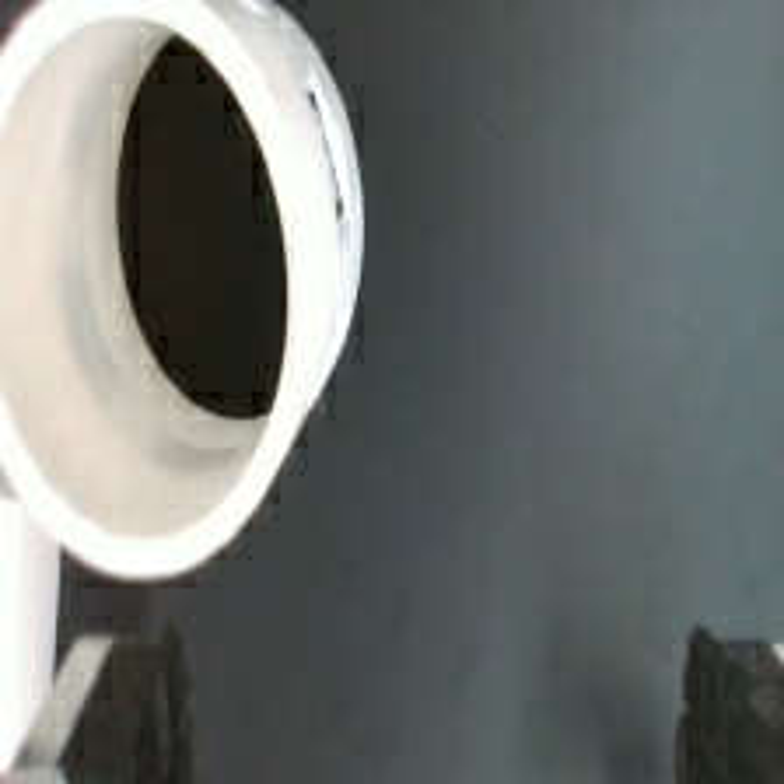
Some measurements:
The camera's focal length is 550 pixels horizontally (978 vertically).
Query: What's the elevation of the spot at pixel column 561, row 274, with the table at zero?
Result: It's 0.0 cm up.
